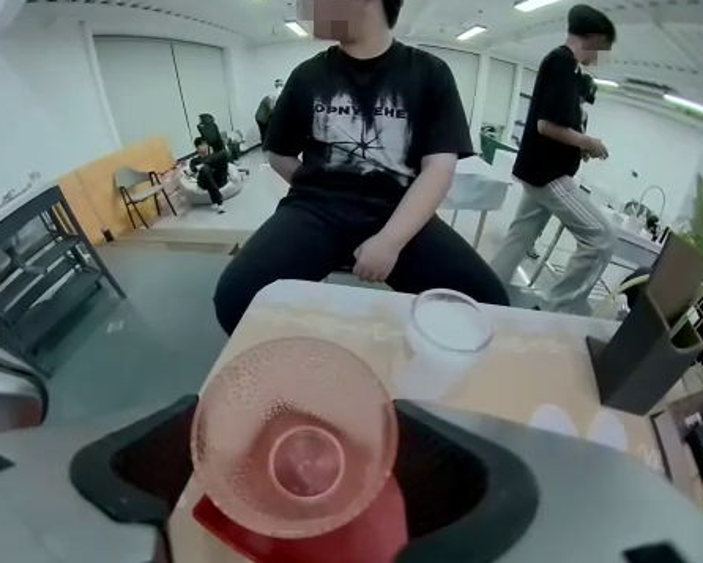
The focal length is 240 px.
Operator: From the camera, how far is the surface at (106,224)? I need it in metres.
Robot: 1.636 metres
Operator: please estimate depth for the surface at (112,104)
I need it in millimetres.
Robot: 1496 millimetres
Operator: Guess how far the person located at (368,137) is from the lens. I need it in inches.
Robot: 20.8 inches
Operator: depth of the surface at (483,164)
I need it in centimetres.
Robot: 167.5 centimetres
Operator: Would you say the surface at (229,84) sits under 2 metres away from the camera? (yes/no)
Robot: no
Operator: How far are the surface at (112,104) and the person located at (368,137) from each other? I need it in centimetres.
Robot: 341.0 centimetres
